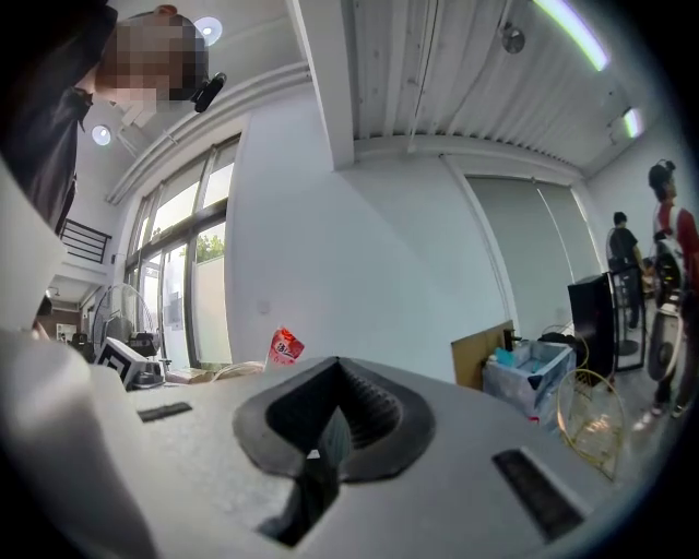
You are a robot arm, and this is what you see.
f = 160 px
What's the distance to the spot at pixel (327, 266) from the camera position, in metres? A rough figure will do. Maybe 1.22 metres.
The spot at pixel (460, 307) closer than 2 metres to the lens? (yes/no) yes
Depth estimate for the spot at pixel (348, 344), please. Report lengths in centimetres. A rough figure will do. Roughly 110 centimetres from the viewpoint.
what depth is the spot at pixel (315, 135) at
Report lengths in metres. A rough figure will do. Estimated at 1.50 metres.
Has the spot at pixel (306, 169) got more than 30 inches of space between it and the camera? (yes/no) yes
